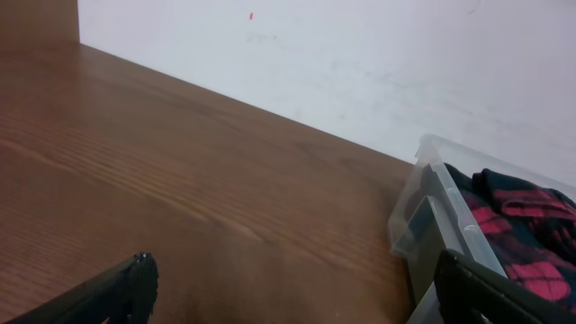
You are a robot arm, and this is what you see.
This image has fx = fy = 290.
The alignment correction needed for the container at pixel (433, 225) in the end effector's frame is 14.5cm right and 11.5cm down.
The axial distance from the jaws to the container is 16.7cm.
